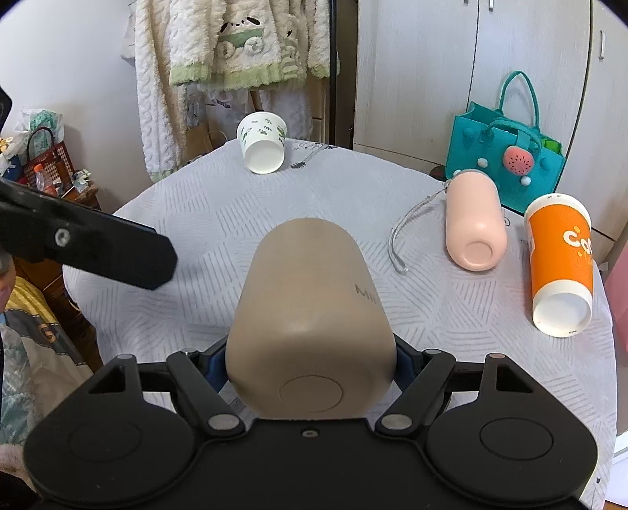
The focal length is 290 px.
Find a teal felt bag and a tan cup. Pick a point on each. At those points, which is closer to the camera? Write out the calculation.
Teal felt bag: pixel (506, 157), depth ≈ 51.3 cm
Tan cup: pixel (310, 314), depth ≈ 9.5 cm
Comparison: 9.5 < 51.3
Closer: tan cup
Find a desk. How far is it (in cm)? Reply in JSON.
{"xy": [196, 220], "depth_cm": 30.0}
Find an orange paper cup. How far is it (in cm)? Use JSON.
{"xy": [559, 267], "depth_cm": 17.6}
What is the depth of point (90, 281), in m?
0.234
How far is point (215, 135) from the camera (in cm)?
131.9
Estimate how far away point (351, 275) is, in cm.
12.2
